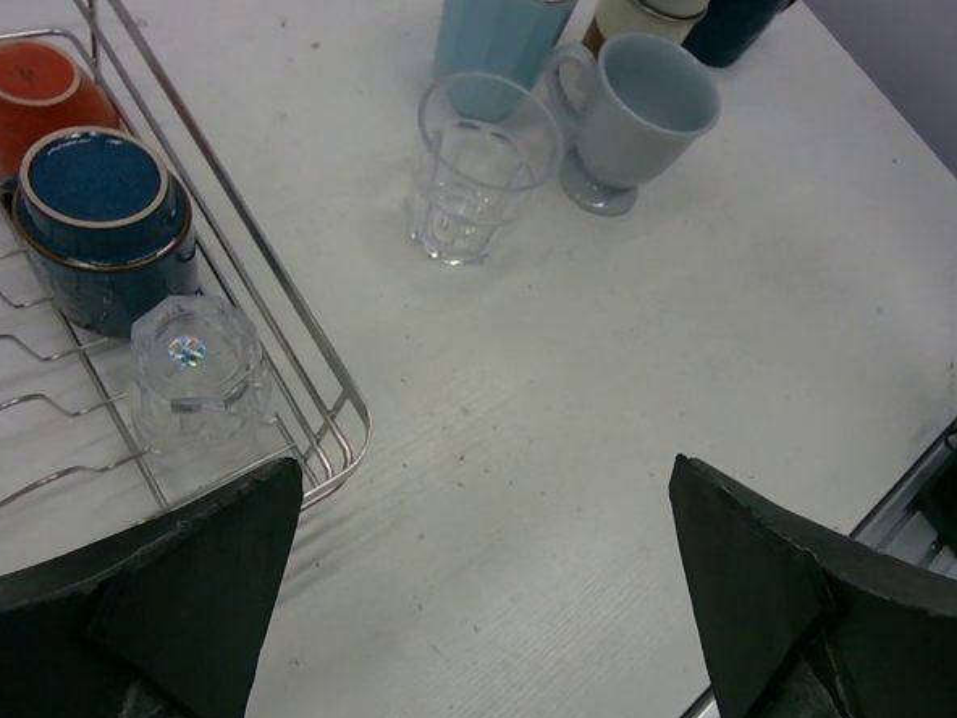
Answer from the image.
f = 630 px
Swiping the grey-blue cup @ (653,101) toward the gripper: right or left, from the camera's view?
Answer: left
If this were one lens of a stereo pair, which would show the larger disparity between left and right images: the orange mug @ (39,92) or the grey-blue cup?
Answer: the orange mug
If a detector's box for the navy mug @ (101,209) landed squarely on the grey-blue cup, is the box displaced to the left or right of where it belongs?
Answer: right
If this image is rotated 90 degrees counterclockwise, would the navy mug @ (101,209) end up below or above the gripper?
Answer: below
